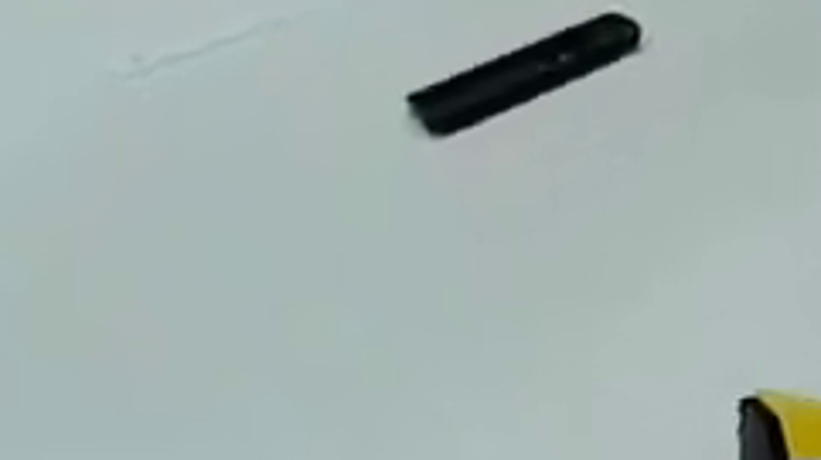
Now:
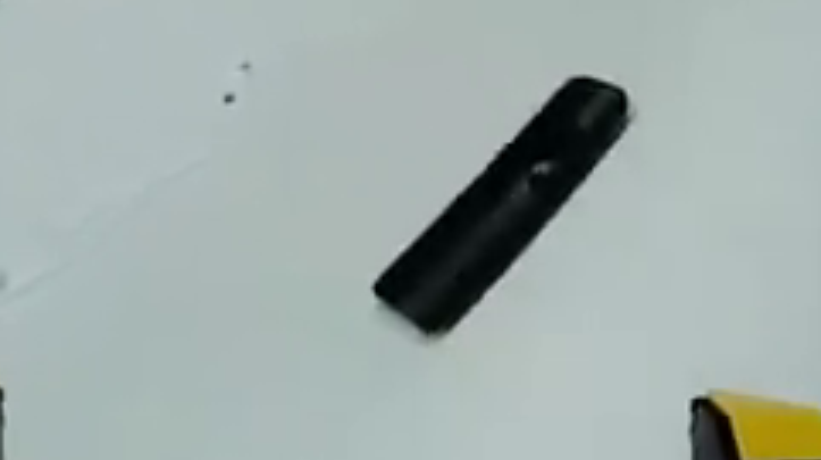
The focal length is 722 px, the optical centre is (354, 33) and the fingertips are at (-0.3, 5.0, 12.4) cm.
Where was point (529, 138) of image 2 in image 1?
[558, 39]
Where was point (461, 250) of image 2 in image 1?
[477, 91]
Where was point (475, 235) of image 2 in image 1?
[490, 85]
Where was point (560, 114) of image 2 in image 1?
[587, 31]
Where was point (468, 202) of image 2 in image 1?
[494, 65]
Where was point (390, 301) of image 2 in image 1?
[414, 108]
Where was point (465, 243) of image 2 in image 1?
[481, 88]
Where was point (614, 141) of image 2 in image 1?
[621, 58]
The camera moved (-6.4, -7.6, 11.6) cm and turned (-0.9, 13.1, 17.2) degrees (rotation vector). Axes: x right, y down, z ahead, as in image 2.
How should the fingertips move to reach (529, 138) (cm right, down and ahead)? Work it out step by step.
Match in image 1: (558, 39)
Lens distortion: small
With the camera's turn undone = (558, 39) rotated by (0.9, -13.1, -17.2) degrees = (382, -7)
Shift in x = 382 − 529 = -147 px
Pixels from centre = 382 − 354 = 28 px
Depth = (focal length × move right − pixels from centre × move ahead) ÷ shift = (722 × (-6.4) − 28 × 11.6) ÷ (-147) = (-4620.8 − 324.8) ÷ (-147) = -4945.6 ÷ (-147) = 33.6 cm
Right of the camera ≈ 8.4 cm
Down from the camera ≈ 5.0 cm
Offset = (right, down, depth) − fingertips = (8.4, 5.0, 33.6) − (-0.3, 5.0, 12.4) = (8.7, 0.0, 21.2) cm
Would closing now pinch that exact spot? no
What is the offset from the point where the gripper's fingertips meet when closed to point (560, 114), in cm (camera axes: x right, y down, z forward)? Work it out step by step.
Match in image 1: (587, 31)
Lens distortion: small
With the camera's turn undone = (587, 31) rotated by (0.9, -13.1, -17.2) degrees = (405, -22)
Shift in x = 405 − 560 = -155 px
Pixels from centre = 405 − 354 = 51 px
Depth = (focal length × move right − pixels from centre × move ahead) ÷ shift = (722 × (-6.4) − 51 × 11.6) ÷ (-155) = (-4620.8 − 591.6) ÷ (-155) = -5212.4 ÷ (-155) = 33.6 cm
Right of the camera ≈ 9.9 cm
Down from the camera ≈ 3.9 cm
Offset = (right, down, depth) − fingertips = (9.9, 3.9, 33.6) − (-0.3, 5.0, 12.4) = (10.2, -1.1, 21.2) cm
Would closing now pinch that exact spot? no
